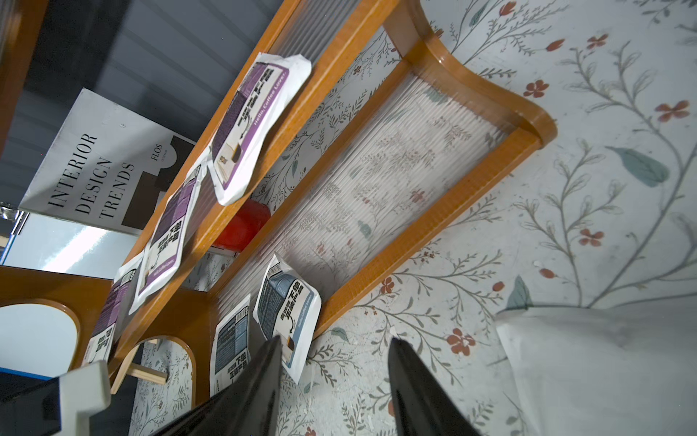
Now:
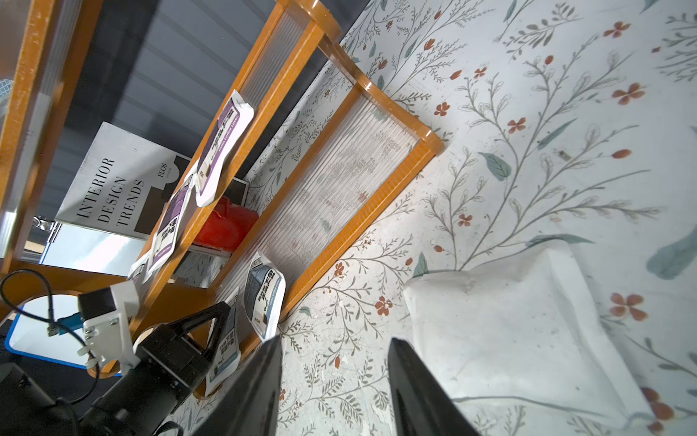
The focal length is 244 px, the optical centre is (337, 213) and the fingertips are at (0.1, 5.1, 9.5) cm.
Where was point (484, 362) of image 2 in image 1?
out of view
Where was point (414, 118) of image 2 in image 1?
[514, 96]
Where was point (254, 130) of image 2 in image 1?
[312, 96]
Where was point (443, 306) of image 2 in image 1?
[578, 361]
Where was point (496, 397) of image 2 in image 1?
out of view
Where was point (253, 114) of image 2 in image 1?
[310, 72]
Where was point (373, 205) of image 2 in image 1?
[445, 209]
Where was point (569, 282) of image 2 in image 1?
out of view
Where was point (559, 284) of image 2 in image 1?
out of view
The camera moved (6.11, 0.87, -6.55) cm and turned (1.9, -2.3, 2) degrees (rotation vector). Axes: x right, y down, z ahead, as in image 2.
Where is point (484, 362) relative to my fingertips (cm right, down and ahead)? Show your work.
In image 1: out of view, so can't triangulate
Depth by eye ~ 17.7 cm
Right of the camera ~ 10.7 cm
Down from the camera ~ 10.1 cm
From the fingertips = (right, down, depth) - fingertips = (10.7, 10.1, 17.7) - (0.1, 5.1, 9.5) = (10.6, 5.0, 8.2) cm
Is that point where the fingertips would close? no
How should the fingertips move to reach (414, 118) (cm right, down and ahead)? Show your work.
In image 1: (514, 96)
Lens distortion: small
Corrected for the turn = (514, 96) rotated by (-1.9, 2.3, -2) degrees = (522, 96)
Shift in x = 522 - 414 = 108 px
Pixels from centre = 522 - 337 = 185 px
Depth = (focal length * move right - pixels from centre * move ahead) / shift = (244 * 6.11 - 185 * (-6.55)) / 108 = (1490.84 - (-1211.75)) / 108 = 2702.59 / 108 = 25.0 cm
Right of the camera ~ 7.8 cm
Down from the camera ~ -9.1 cm
From the fingertips = (right, down, depth) - fingertips = (7.8, -9.1, 25.0) - (0.1, 5.1, 9.5) = (7.7, -14.2, 15.5) cm
Is that point where the fingertips would close? no
